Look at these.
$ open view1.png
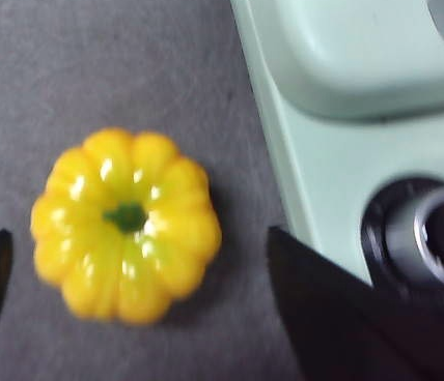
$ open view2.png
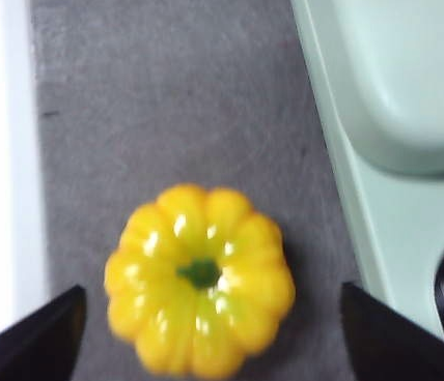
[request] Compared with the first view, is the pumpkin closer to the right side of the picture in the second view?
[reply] yes
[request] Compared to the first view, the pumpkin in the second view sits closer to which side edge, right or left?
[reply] right
